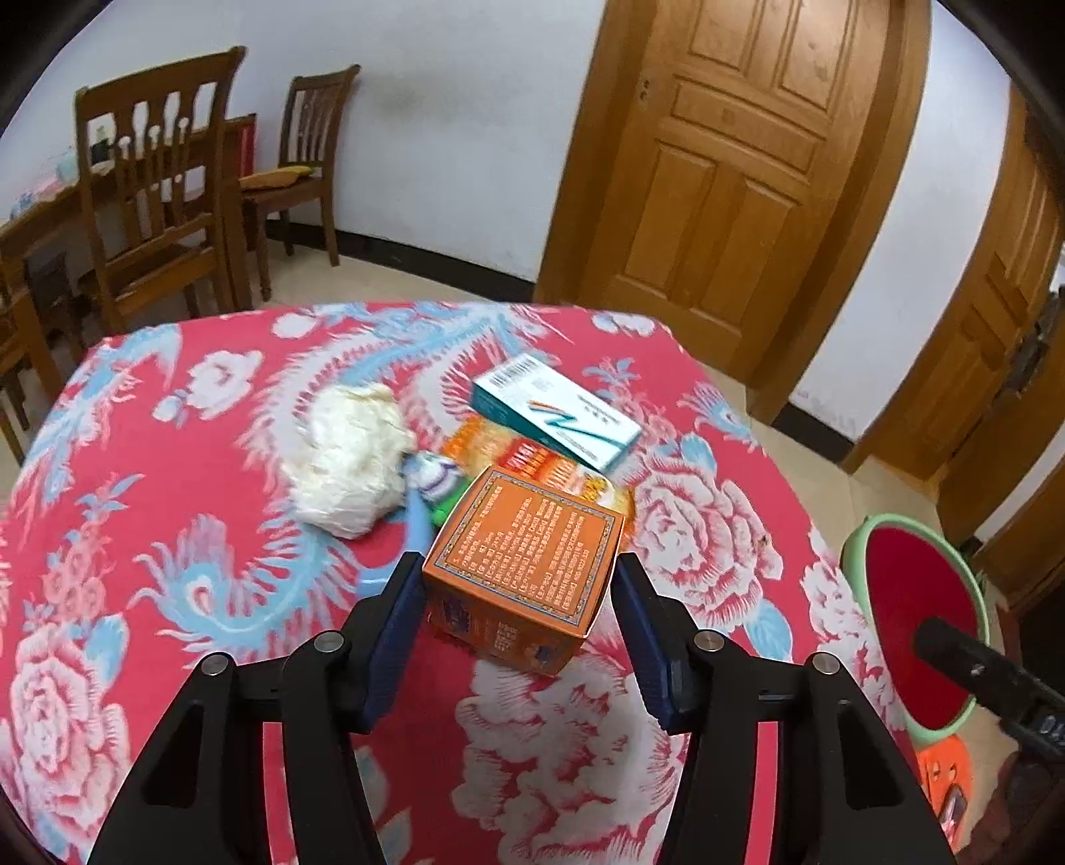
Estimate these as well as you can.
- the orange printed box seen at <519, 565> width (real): 4.9 centimetres
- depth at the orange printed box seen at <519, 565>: 11.0 centimetres
